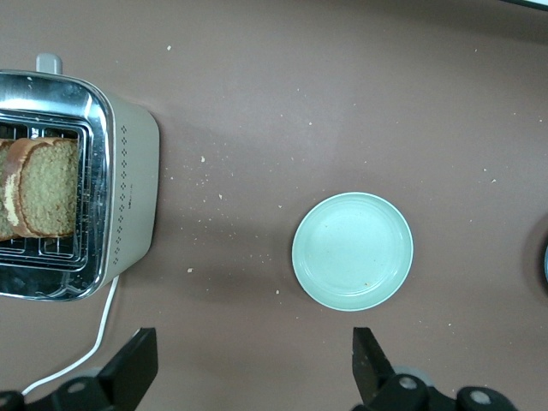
<question>Which side edge, right or left, would the toaster leave the frame through if it took the shortest horizontal path out?
A. left
B. right</question>
<answer>A.</answer>
<question>For a narrow frame that holds only half the photo, right or left, which half should go in so the toaster is included?
A. left
B. right</question>
<answer>A.</answer>
